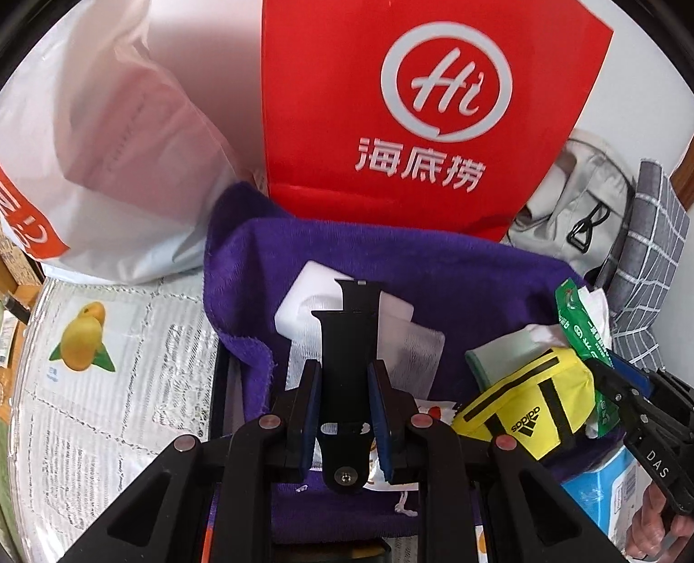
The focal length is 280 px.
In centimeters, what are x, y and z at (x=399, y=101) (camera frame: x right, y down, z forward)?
(3.2, -11.1, 14.4)

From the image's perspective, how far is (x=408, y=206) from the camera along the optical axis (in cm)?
21.7

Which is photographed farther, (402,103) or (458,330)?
(458,330)

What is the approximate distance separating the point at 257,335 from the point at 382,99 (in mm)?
164

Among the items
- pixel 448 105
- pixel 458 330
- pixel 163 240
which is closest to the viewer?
pixel 448 105

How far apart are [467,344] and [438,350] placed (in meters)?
0.065

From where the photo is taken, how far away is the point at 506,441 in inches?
2.34

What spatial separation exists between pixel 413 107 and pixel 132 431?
0.943 feet

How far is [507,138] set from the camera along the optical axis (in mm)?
158

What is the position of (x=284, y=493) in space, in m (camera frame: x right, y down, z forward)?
(-0.037, 0.126, 0.129)

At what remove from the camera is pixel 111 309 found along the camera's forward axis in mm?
174

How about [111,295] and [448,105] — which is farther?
[111,295]

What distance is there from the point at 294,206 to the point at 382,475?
208 millimetres

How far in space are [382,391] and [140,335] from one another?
188mm

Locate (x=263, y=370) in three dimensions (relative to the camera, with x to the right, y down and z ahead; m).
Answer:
(-0.047, 0.050, 0.148)

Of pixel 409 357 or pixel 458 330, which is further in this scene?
pixel 458 330

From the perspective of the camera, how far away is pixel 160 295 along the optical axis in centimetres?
19.1

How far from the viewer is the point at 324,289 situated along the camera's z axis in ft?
0.565

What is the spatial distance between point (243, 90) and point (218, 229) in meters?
0.131

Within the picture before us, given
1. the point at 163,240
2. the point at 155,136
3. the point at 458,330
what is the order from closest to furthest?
1. the point at 155,136
2. the point at 163,240
3. the point at 458,330

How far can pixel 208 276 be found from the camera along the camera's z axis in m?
0.171

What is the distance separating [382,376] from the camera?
4.03 inches

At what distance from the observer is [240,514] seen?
39 mm
